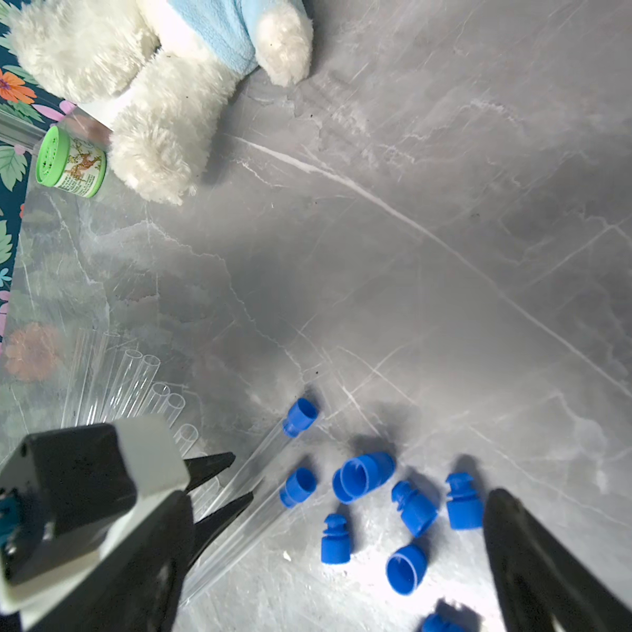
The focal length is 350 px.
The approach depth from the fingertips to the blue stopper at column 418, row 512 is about 0.044 m.
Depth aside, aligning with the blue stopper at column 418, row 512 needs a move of 0.041 m right and 0.063 m down.
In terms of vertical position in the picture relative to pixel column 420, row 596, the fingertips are further up.
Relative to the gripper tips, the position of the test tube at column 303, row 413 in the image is higher.
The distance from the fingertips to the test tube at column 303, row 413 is 0.115 m.
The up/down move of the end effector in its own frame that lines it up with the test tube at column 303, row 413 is 0.057 m down.
